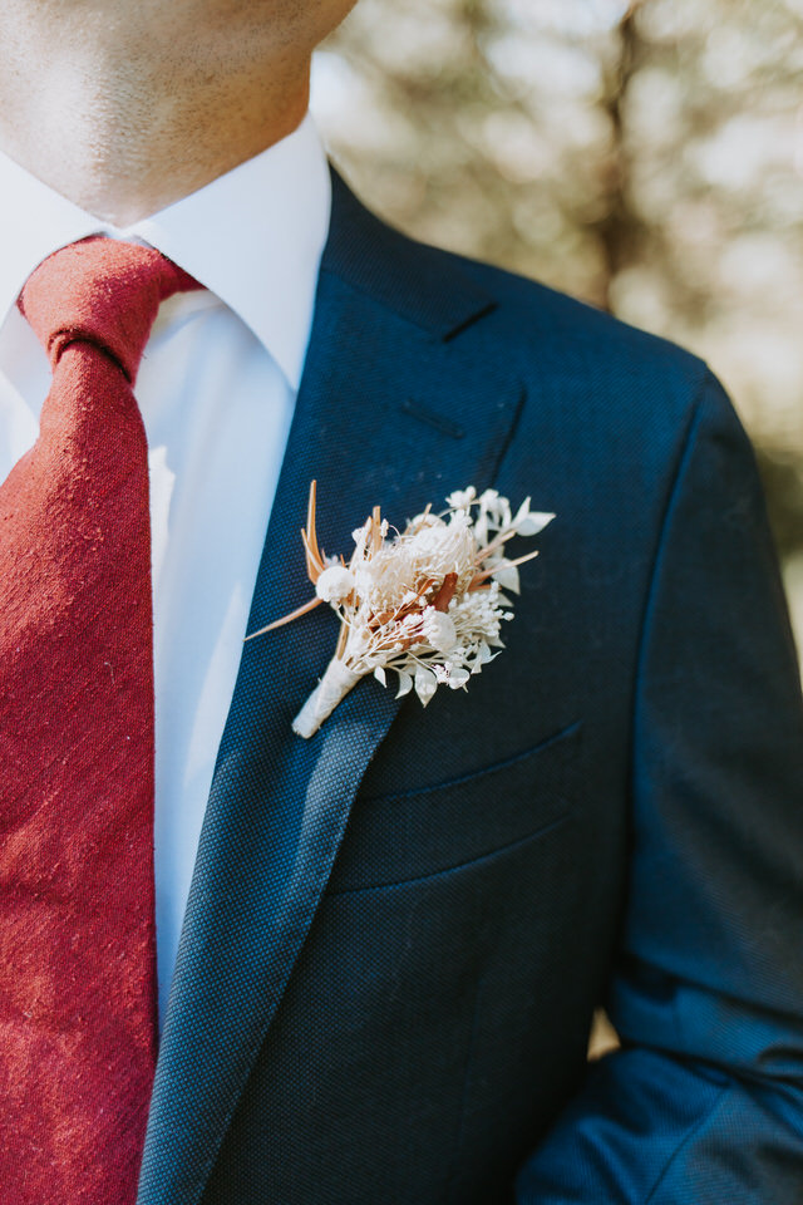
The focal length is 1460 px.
> How far is it from the jacket breast pocket welt at 459,816 over to the flower stem at 325,698?
a: 37 mm
b: 81 mm
b
> What width must the gripper clear to close on the flower stem at 325,698?
10 mm
> What's the real length of the jacket breast pocket welt at 459,816, longest dimension?
a: 28 mm
b: 205 mm
c: 105 mm
d: 54 mm
c
> check: width of the tie knot at 101,298 < 130 mm?
a: No
b: Yes
b
> Give me the width of the baby's breath sprig at 417,598, please.
a: 88 mm
b: 193 mm
a
> How far does the flower stem at 325,698 extend at its longest?
a: 31 mm
b: 11 mm
c: 18 mm
d: 7 mm
a
> Roughly how far is the tie knot at 101,298 from the baby's breath sprig at 417,598 in the actual scene?
a: 163 mm
b: 48 mm
c: 88 mm
a
